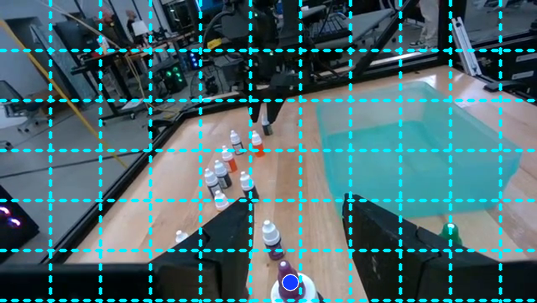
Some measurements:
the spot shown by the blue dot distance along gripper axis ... 1.7 centimetres.
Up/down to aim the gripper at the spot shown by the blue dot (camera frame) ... Down.
